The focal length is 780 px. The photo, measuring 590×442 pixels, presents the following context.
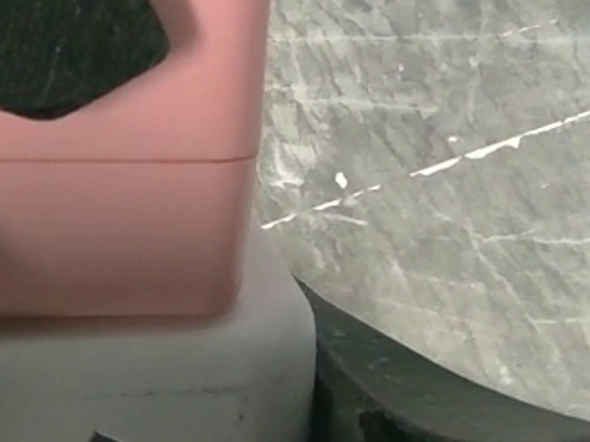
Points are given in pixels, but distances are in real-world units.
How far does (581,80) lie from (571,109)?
1.1 cm

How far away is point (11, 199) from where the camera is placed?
2.64 inches

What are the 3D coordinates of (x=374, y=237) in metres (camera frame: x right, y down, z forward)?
(0.033, 0.007, 0.366)

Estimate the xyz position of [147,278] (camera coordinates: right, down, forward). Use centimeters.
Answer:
(-1.4, 0.6, 7.4)

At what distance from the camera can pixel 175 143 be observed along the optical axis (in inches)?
2.72

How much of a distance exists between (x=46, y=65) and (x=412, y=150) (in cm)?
29.3

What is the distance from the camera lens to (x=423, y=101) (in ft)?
1.098

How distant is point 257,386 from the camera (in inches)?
3.21

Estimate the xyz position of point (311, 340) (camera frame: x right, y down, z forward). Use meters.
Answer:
(0.001, 0.012, 0.085)

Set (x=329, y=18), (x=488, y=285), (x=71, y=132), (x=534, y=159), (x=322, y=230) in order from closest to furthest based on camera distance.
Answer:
(x=71, y=132) < (x=534, y=159) < (x=488, y=285) < (x=329, y=18) < (x=322, y=230)

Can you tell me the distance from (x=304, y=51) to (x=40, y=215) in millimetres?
316

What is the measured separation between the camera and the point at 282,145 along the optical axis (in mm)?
395

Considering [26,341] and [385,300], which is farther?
[385,300]

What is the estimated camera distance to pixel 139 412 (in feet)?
0.258

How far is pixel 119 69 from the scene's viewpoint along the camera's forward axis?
2.42 inches

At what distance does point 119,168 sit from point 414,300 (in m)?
0.300

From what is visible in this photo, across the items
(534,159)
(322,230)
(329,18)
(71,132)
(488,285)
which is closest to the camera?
(71,132)

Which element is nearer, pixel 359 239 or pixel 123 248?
pixel 123 248

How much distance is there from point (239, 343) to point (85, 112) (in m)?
0.029

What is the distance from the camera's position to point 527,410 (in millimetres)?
83

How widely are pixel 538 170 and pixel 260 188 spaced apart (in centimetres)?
14.5

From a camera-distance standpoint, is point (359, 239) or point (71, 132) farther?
point (359, 239)

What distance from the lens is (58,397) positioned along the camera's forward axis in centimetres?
7.6
